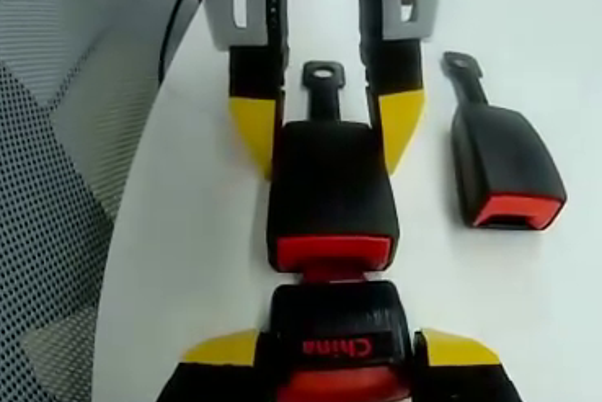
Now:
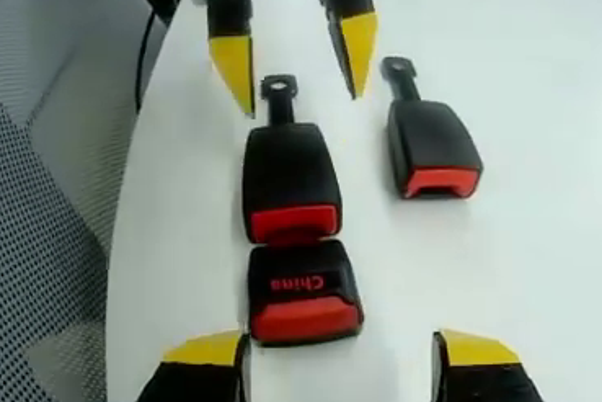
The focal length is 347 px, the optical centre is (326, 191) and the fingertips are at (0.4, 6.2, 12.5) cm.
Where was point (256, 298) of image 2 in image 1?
[284, 357]
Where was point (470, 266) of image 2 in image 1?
[540, 315]
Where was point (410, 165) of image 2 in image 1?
[484, 190]
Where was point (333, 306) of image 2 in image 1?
[382, 376]
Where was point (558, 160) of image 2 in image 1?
out of view
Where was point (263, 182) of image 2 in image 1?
[294, 199]
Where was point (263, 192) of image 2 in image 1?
[293, 212]
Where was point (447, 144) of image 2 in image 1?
[527, 166]
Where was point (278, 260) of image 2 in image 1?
[311, 305]
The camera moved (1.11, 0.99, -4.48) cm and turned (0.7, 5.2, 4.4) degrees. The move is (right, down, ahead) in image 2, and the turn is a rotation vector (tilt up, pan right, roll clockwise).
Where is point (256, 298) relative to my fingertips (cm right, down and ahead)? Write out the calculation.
In image 1: (284, 357)
Lens distortion: too large to triangulate
Depth ≈ 15.3 cm
Right of the camera ≈ -3.2 cm
Down from the camera ≈ 5.0 cm
From the fingertips = (right, down, depth) - fingertips = (-3.2, 5.0, 15.3) - (0.4, 6.2, 12.5) = (-3.6, -1.2, 2.8) cm
Would the fingertips close on that exact spot? no
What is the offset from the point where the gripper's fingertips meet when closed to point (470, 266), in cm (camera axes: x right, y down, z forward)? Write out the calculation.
In image 1: (540, 315)
Lens distortion: too large to triangulate
Depth ≈ 19.5 cm
Right of the camera ≈ 8.7 cm
Down from the camera ≈ 4.6 cm
From the fingertips = (right, down, depth) - fingertips = (8.7, 4.6, 19.5) - (0.4, 6.2, 12.5) = (8.3, -1.6, 7.0) cm
Would the fingertips close on that exact spot? no
